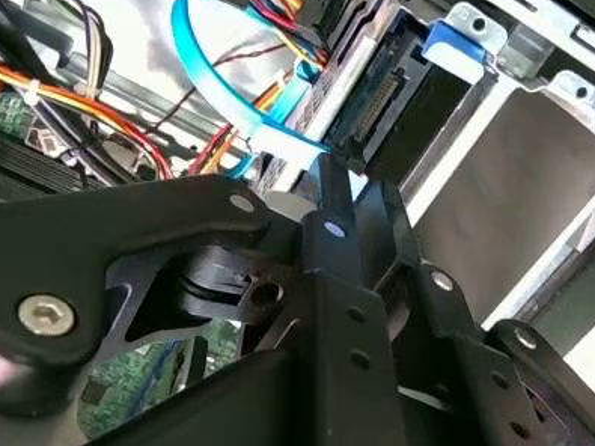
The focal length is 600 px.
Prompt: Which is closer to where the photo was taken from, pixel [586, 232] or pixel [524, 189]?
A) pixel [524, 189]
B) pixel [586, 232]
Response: B

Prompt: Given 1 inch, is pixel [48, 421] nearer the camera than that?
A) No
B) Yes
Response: A

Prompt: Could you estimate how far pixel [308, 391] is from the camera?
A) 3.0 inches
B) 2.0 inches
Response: A

